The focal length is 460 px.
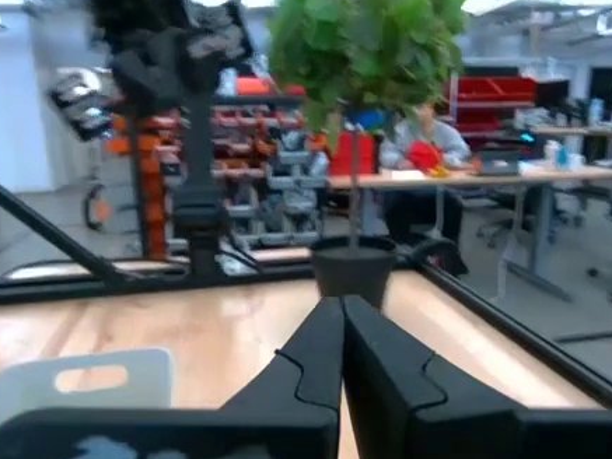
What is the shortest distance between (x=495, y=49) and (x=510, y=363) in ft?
17.68

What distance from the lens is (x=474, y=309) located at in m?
0.64

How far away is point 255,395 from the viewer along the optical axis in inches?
2.37

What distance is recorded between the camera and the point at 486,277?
3251mm

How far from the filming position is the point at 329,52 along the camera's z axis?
0.46 metres

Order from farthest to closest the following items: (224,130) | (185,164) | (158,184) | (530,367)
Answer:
(158,184)
(224,130)
(185,164)
(530,367)

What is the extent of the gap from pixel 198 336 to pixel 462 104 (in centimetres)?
378.1

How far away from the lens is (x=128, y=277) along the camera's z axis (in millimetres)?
702

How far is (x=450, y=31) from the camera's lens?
464mm

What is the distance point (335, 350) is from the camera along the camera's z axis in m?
0.07

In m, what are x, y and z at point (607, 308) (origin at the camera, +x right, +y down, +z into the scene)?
(1.852, 0.489, 2.803)

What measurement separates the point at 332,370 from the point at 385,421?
0.01m

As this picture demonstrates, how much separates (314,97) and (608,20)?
19.361 ft

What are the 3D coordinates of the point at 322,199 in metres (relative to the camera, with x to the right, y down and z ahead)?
(0.087, -0.162, 2.455)

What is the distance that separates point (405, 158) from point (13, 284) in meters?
2.28

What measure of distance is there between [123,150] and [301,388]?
9.159 ft

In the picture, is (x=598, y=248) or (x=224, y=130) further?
(x=598, y=248)

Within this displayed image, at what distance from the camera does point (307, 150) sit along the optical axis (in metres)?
2.31

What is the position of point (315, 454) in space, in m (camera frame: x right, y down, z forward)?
(0.001, 0.018, 0.035)

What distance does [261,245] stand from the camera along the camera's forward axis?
7.769 ft

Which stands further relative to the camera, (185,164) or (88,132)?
(185,164)

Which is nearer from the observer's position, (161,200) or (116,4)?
(116,4)

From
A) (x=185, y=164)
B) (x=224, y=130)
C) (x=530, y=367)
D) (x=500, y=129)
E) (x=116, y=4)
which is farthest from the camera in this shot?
(x=500, y=129)
